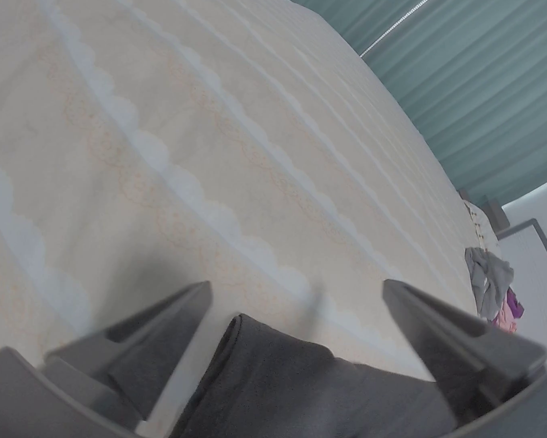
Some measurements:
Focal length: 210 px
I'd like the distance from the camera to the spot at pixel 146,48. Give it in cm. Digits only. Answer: 11.6
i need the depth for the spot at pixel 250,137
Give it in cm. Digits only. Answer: 15.2
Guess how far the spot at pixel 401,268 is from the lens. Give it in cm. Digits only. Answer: 21.6
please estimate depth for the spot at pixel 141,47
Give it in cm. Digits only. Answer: 11.4
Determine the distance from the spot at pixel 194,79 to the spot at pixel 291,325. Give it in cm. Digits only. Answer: 18.6
